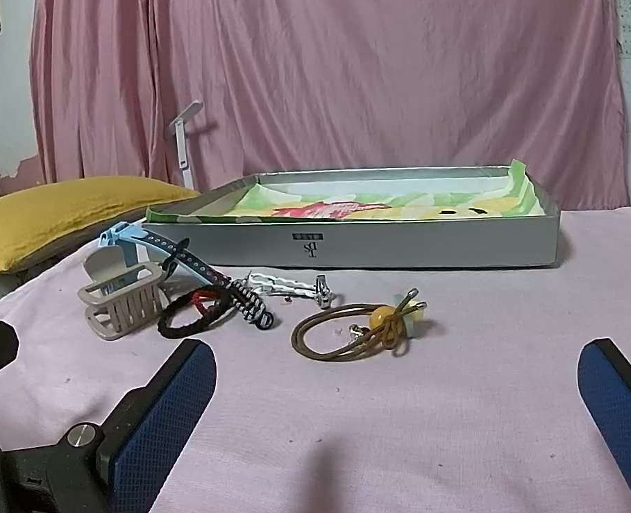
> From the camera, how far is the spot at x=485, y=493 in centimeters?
Approximately 11.8 cm
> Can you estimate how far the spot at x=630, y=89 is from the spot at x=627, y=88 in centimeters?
Approximately 1.3 cm
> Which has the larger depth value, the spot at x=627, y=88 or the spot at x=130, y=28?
The spot at x=130, y=28
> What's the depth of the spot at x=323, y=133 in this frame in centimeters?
Approximately 139.7 cm
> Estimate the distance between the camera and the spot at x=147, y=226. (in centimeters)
Approximately 35.7 cm
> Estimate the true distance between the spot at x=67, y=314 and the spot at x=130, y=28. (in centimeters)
Approximately 158.6 cm
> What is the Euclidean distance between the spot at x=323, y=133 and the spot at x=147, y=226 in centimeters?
Approximately 112.2 cm
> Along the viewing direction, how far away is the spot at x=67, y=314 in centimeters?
Approximately 29.0 cm
